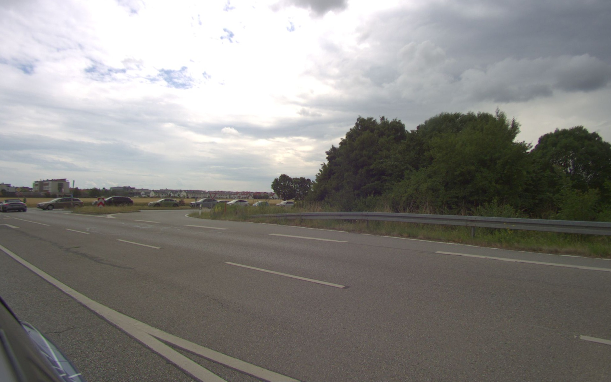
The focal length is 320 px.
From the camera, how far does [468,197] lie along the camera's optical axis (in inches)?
592

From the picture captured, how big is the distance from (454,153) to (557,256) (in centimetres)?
908

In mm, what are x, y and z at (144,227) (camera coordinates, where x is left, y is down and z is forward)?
(7599, 1769, 15449)

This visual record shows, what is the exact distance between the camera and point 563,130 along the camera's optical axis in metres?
29.2

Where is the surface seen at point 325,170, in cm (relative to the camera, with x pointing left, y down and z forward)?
(-266, -206, 3423)

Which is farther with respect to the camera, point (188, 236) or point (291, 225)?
point (291, 225)

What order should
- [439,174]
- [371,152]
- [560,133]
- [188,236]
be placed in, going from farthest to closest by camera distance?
[560,133] → [371,152] → [439,174] → [188,236]

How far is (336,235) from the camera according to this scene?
11.7 metres

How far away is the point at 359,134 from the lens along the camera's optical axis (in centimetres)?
3066

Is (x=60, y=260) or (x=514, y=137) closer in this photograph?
(x=60, y=260)

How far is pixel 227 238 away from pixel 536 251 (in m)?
8.84

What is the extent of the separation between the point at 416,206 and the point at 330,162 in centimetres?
1606

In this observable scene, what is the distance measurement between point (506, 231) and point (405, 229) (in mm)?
3211

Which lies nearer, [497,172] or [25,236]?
[25,236]

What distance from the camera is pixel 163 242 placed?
10.3 m

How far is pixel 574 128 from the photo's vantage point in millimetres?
29469

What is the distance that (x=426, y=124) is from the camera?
95.2 feet

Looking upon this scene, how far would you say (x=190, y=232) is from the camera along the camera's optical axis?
12917 mm

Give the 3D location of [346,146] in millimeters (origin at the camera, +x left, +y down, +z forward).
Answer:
(-3846, -3563, 26872)

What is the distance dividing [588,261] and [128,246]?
1146 cm

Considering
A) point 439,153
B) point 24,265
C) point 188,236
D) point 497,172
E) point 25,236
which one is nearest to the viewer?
point 24,265

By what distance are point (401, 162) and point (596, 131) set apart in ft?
72.2

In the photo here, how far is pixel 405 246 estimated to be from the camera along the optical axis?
8966 mm
